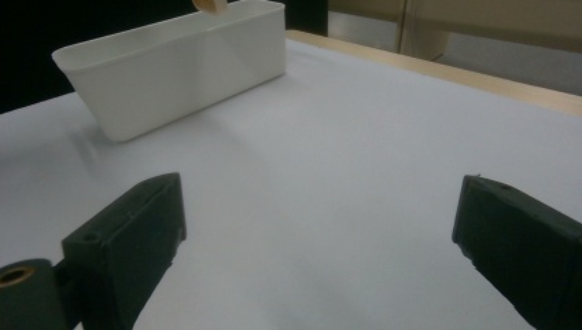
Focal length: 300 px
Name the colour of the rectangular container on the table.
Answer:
The container is white.
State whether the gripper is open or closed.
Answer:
Open
Give the depth of the bin @ [172, 68] relative to the camera.
Answer:
Maybe 34.3cm.
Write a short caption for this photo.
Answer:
Gripper facing a container on a tabletop
